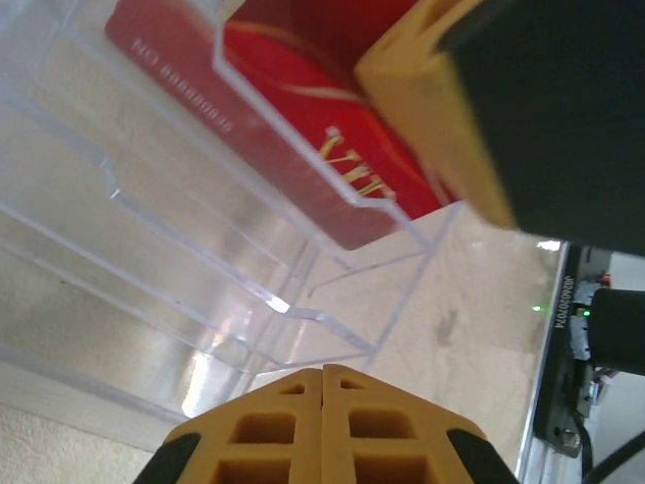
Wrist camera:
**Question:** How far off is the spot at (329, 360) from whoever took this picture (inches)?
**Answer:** 6.2 inches.

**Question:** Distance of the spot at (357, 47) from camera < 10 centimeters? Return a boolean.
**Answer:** True

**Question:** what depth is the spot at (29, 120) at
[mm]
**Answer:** 101 millimeters.

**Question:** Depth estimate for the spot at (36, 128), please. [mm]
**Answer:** 102 millimeters.

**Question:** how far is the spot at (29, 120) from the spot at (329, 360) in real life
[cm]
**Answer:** 12.6 centimeters.

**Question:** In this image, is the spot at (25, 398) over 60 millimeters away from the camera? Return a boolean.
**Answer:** True

